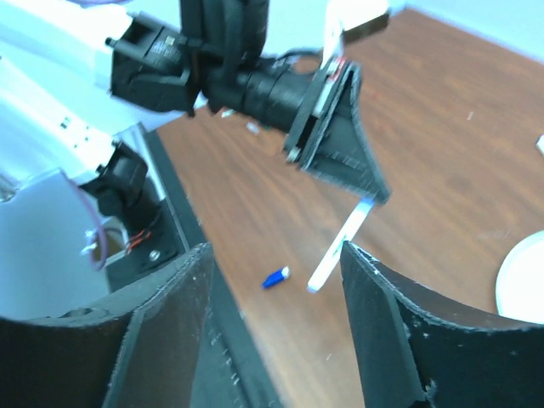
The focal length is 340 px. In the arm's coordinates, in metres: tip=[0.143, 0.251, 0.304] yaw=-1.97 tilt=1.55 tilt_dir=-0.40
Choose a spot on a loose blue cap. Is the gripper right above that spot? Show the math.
Loose blue cap: at (276, 277)
Going straight down, the gripper lands at: (334, 384)
Gap right in the picture: about -0.063 m
Gap up in the picture: about 0.131 m
Picture right, in the arm's axes = (cos(yaw), sin(yaw)) = (cos(-1.97), sin(-1.97)) = (-0.389, -0.921)
Picture up, in the arm's axes = (-sin(yaw), cos(yaw)) = (0.921, -0.389)
Move = gap right * picture right + gap up * picture up = -0.063 * (-0.389, -0.921) + 0.131 * (0.921, -0.389) = (0.145, 0.007) m
Target = tip + move = (0.143, 0.251) + (0.145, 0.007) = (0.288, 0.258) m
Distance to move = sqrt(0.145^2 + 0.007^2) = 0.145 m
Lined up (within 0.02 m)? 0.145 >= 0.02, so no
